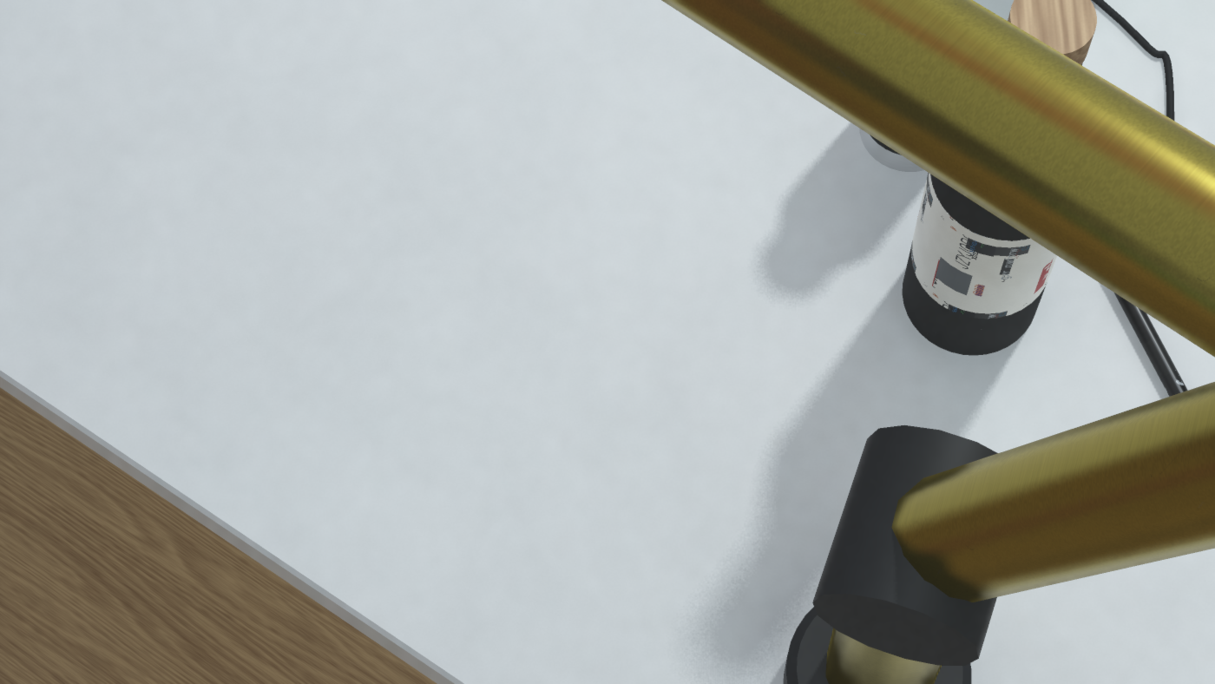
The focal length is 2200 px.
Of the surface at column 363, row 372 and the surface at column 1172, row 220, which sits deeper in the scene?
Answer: The surface at column 363, row 372
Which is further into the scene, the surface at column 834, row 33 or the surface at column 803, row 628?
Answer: The surface at column 803, row 628
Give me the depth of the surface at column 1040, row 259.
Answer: 88.5 centimeters
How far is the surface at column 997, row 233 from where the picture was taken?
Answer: 85.5 centimeters
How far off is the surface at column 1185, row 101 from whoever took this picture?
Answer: 101.2 centimeters
